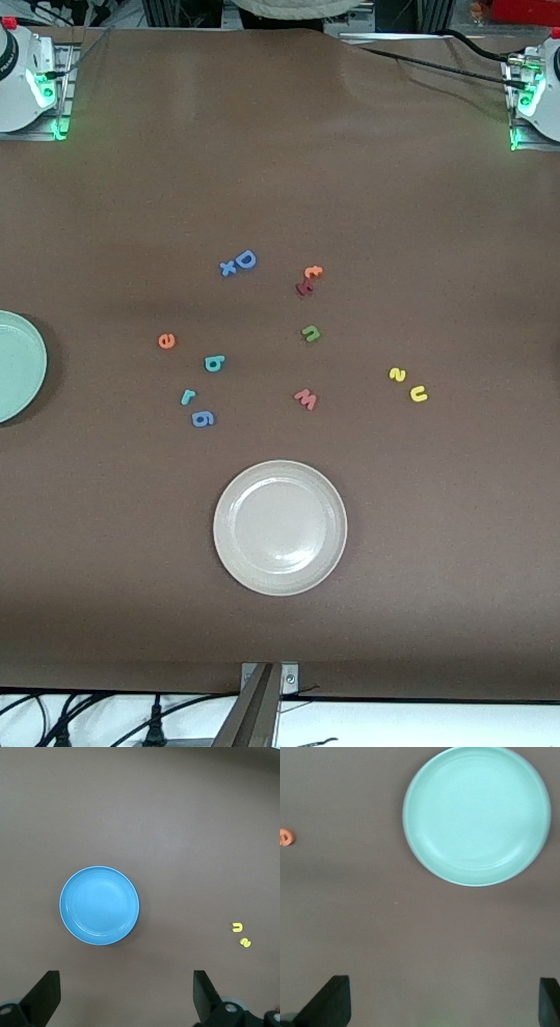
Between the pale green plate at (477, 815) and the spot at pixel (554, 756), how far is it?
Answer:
Approximately 13.2 cm.
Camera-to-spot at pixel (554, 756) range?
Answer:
Approximately 40.2 cm.
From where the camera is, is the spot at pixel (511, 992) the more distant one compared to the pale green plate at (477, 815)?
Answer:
Yes.
